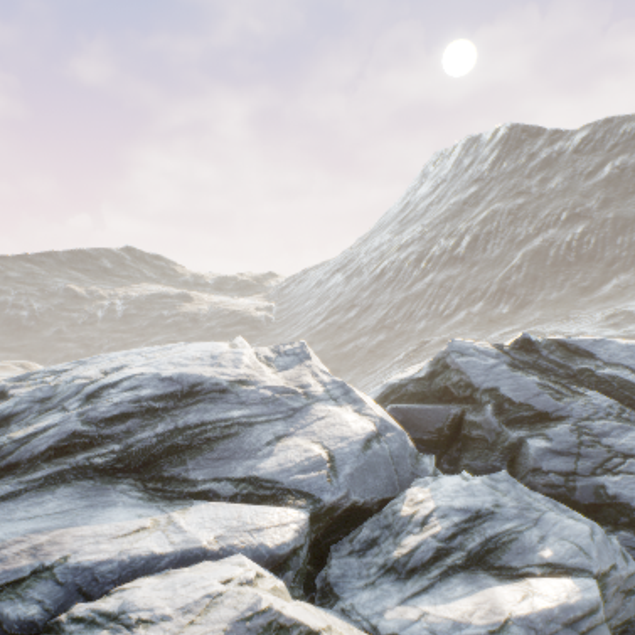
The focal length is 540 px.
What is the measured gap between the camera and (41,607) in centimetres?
935

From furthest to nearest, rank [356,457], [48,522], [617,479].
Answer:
[617,479] > [356,457] > [48,522]

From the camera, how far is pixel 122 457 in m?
15.2

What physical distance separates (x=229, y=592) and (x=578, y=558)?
27.0 feet

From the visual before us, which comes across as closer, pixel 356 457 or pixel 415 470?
pixel 356 457

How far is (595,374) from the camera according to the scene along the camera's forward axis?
2035cm

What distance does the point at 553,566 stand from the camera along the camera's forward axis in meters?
12.2

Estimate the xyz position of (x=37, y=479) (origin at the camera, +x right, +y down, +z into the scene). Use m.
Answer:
(-7.95, 4.60, 14.13)

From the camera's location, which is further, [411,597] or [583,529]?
[583,529]

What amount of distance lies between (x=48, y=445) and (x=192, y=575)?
26.4ft

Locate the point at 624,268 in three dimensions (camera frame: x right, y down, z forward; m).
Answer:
(40.66, -5.94, 78.67)

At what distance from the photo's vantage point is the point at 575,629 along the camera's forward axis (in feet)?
34.6

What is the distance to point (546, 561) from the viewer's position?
485 inches

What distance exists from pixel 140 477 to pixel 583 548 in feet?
37.6

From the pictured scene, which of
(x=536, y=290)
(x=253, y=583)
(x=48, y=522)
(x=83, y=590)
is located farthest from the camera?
(x=536, y=290)

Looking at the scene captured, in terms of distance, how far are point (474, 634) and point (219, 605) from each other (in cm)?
511

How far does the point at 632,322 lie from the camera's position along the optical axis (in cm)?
5541

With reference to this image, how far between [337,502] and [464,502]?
338 cm

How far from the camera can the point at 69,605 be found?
31.5 ft

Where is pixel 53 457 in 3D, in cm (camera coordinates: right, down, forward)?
(-791, 419, 1497)

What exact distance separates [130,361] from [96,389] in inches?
130

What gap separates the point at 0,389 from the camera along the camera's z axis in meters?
20.9

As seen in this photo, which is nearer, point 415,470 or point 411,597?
point 411,597
